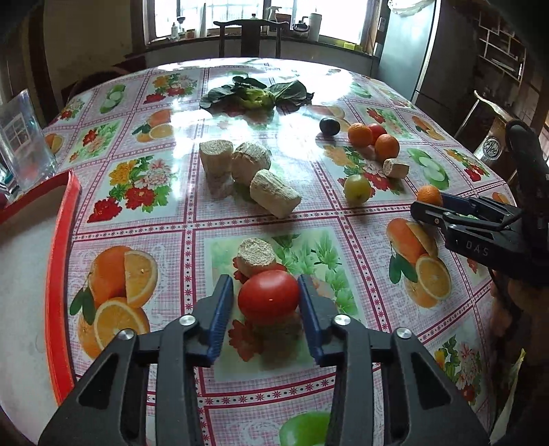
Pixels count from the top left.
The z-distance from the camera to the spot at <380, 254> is 15 cm.
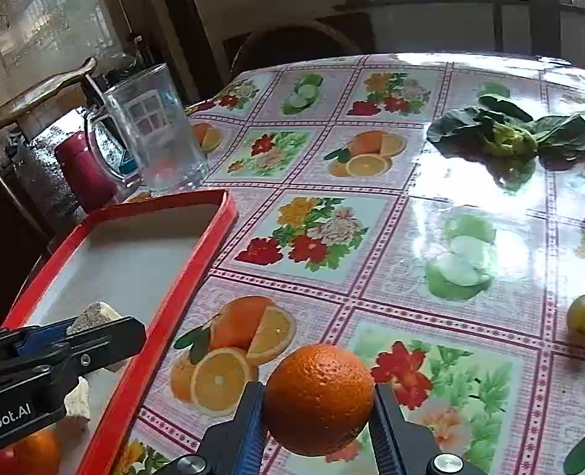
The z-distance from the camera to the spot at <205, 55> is 173 cm.
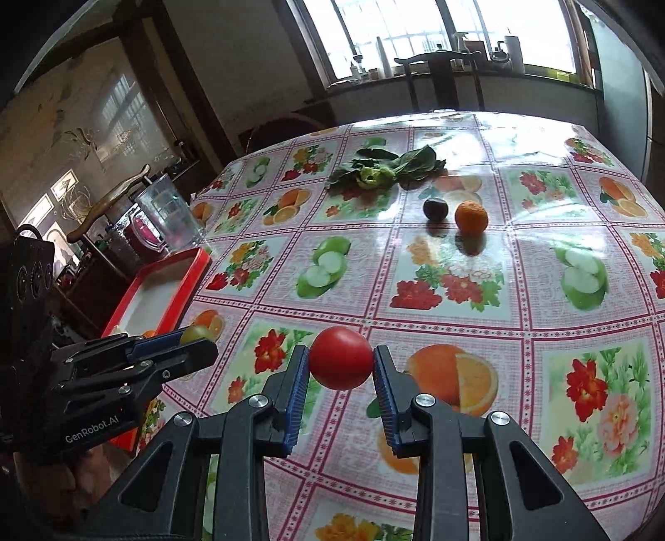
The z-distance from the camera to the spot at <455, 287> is 20 cm.
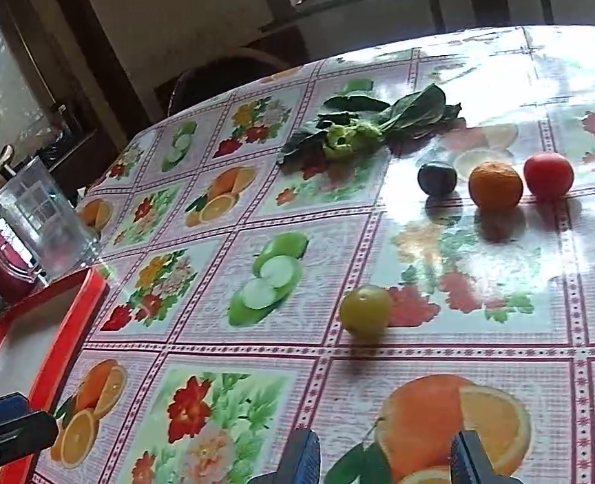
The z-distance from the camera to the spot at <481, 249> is 23 cm.
